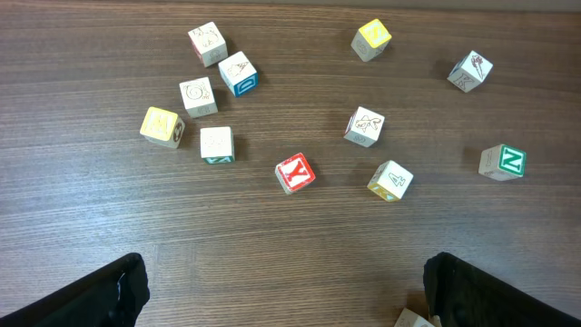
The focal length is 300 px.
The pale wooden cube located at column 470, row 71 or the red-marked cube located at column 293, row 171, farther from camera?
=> the pale wooden cube
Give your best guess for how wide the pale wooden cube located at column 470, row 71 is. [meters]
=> roughly 0.035m
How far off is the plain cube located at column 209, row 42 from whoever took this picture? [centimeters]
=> roughly 31.4cm
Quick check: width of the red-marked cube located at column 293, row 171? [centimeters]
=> roughly 3.4cm
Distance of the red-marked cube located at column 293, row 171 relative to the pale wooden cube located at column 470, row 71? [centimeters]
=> roughly 23.9cm
